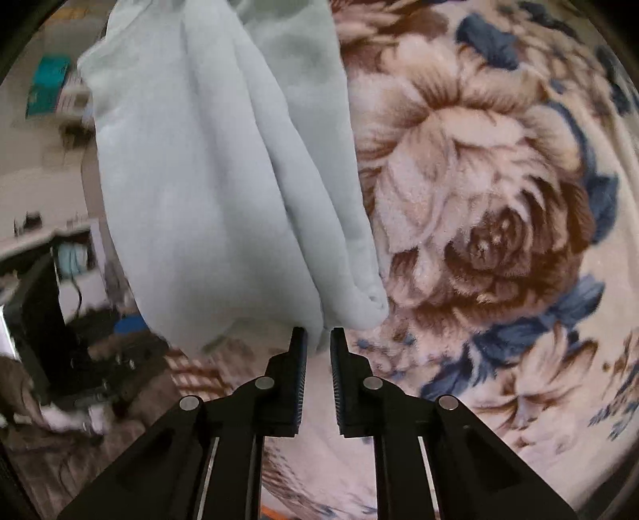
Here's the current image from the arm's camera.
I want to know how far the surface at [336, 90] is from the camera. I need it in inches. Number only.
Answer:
4.5
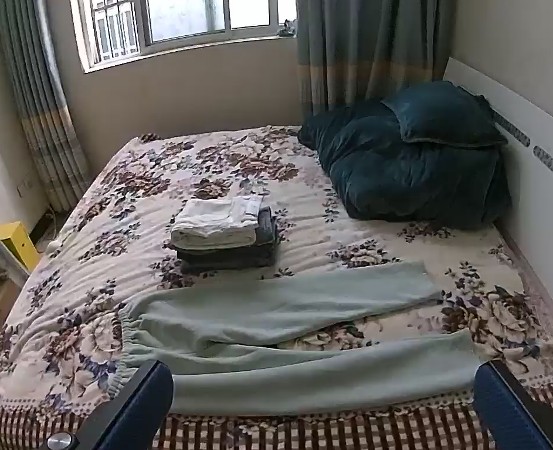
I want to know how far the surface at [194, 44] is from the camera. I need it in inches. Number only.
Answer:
110.6
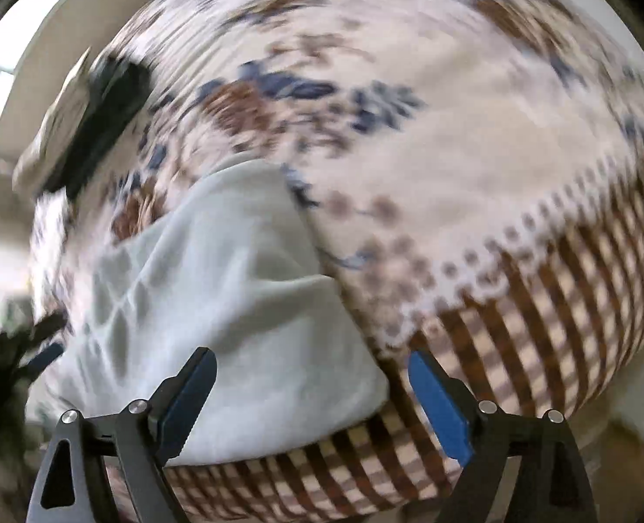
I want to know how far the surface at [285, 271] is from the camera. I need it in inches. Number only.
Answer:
7.5
